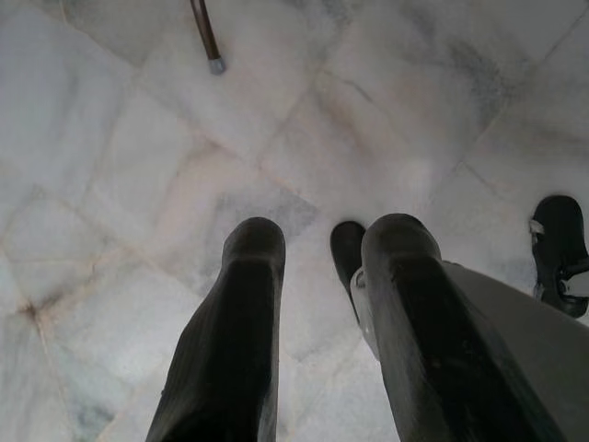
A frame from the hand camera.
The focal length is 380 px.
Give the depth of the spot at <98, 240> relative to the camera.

The depth is 652mm.

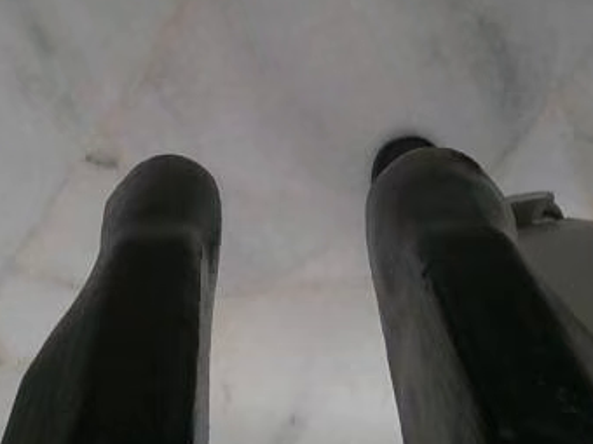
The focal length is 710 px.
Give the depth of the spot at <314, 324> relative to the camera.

The depth is 634mm.

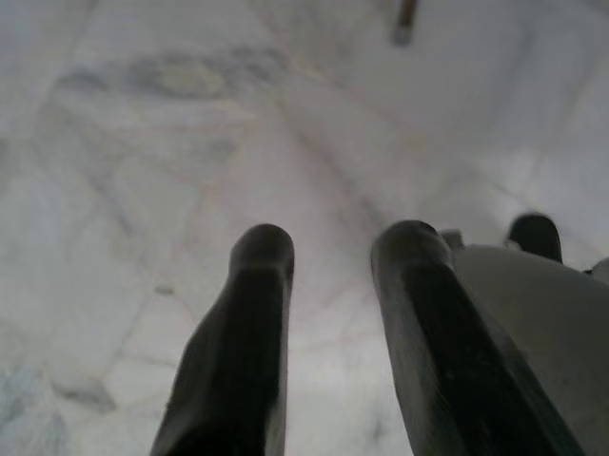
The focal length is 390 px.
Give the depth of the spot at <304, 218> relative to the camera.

The depth is 591mm.

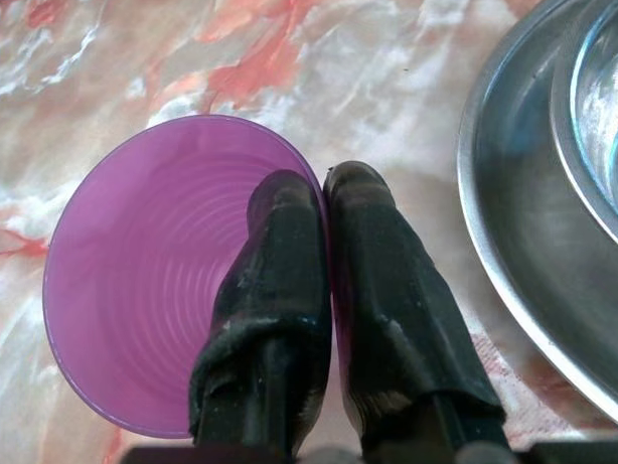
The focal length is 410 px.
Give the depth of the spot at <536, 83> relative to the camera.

The depth is 148mm.

